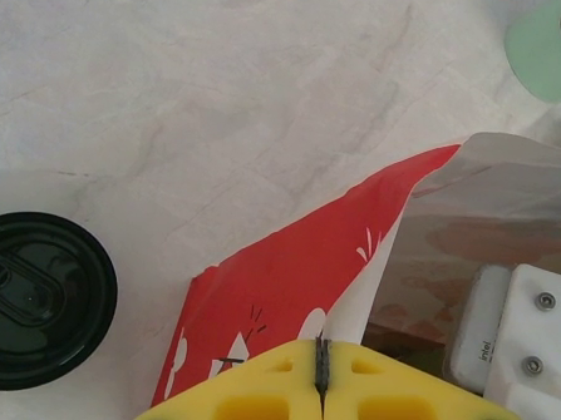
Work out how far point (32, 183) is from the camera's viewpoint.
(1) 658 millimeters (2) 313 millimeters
(2)

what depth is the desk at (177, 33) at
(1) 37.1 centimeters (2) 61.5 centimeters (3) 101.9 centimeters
(1)

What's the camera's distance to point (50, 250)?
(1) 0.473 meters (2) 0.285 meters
(2)

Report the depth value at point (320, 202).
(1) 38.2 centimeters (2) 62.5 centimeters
(1)

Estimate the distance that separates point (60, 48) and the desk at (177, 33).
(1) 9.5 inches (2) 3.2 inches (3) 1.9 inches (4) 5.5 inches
(2)

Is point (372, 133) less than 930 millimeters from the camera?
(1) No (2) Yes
(2)

